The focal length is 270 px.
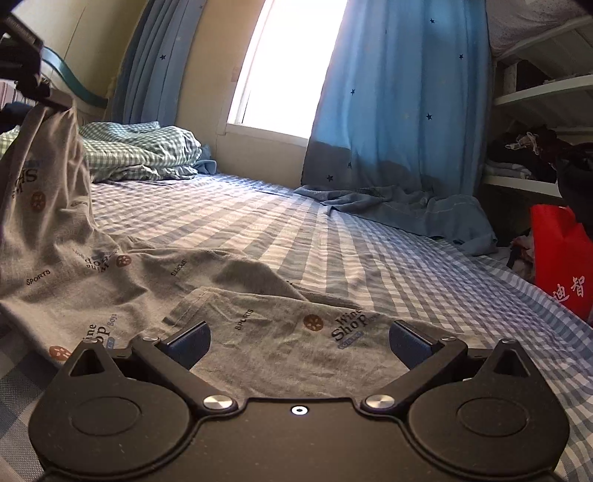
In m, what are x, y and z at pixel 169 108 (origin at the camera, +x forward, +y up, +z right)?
(1.295, 0.841, -0.749)

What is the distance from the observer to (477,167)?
1.145 m

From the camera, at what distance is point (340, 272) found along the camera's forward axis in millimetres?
404

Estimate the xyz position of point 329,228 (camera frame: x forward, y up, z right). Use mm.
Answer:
(702, 70, 74)

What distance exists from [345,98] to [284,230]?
44.29 inches

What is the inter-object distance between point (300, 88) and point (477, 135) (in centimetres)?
98.1

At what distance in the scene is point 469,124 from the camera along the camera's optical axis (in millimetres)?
1163

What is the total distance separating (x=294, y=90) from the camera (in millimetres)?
1335

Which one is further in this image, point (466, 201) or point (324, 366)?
point (466, 201)

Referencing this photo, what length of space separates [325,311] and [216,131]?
145.7cm

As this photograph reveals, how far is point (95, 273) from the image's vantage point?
203 mm

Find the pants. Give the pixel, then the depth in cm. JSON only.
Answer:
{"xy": [110, 273], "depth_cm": 20.9}

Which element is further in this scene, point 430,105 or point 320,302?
point 430,105

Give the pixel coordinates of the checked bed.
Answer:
(370, 259)

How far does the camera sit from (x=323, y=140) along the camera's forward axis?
135.0 cm

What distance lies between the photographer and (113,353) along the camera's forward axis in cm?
7.3

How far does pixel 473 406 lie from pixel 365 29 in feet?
5.699

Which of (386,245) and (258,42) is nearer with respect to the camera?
(386,245)

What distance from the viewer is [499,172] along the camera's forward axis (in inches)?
42.28
